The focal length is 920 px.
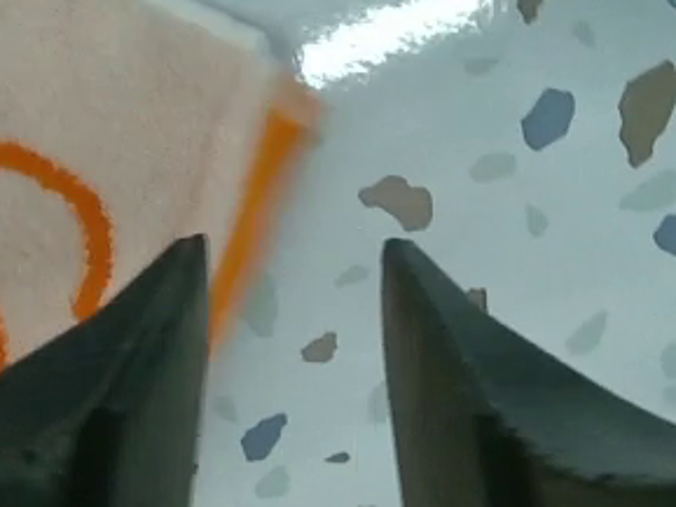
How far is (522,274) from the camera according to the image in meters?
0.239

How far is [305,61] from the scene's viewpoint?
0.206 meters

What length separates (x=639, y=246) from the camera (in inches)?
9.51

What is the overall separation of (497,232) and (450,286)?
0.372ft

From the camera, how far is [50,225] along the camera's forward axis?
212 millimetres

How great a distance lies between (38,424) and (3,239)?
146mm

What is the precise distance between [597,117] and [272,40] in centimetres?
8.2

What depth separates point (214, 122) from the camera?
20.8 centimetres

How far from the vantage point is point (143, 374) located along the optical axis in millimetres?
95

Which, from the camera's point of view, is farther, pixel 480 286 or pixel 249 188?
pixel 480 286

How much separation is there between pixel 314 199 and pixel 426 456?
120 millimetres

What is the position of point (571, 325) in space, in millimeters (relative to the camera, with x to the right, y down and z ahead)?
(61, 19, 248)

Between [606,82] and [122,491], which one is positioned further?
[606,82]

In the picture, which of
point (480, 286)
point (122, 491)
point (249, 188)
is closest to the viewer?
point (122, 491)

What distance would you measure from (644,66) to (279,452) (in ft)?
0.442

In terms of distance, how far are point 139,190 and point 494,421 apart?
148mm

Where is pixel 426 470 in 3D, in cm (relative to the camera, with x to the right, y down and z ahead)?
(1.0, 2.4, 10.8)

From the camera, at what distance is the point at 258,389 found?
0.786ft

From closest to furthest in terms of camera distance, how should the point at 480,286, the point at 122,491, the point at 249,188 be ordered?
the point at 122,491
the point at 249,188
the point at 480,286

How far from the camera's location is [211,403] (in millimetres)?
239

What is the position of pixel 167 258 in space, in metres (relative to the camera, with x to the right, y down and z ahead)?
(-0.025, 0.001, 0.132)

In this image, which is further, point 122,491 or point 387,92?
point 387,92

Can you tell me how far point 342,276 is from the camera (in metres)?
0.230
